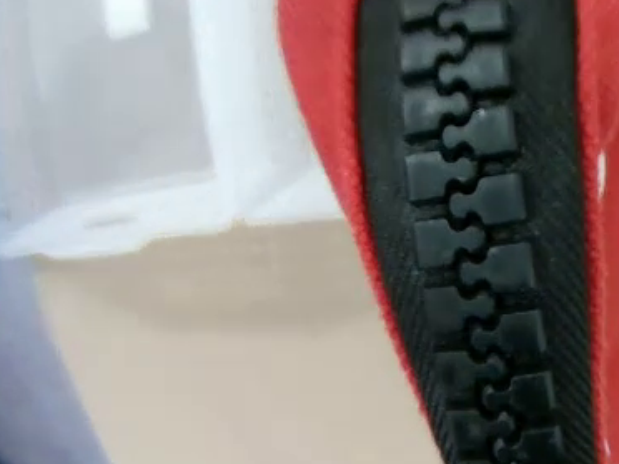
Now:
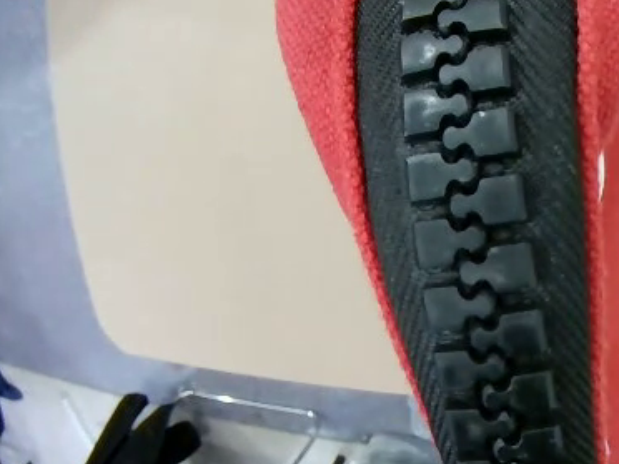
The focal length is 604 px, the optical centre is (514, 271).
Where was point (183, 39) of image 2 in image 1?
[203, 377]
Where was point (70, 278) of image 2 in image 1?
hidden
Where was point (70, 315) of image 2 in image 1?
[100, 445]
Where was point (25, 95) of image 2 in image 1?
hidden
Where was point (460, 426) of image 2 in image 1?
on the gripper
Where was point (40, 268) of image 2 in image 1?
[63, 404]
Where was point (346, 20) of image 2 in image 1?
on the gripper
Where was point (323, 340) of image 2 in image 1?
out of view
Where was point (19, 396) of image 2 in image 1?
out of view
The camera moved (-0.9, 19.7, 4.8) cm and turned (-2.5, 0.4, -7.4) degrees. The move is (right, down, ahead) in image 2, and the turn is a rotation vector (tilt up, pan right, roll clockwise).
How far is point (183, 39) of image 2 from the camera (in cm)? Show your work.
In image 1: (203, 377)
Lens distortion: too large to triangulate
Estimated depth ≈ 36.3 cm
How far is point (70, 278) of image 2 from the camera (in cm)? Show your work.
In image 1: hidden, so can't triangulate
Estimated depth ≈ 162.0 cm
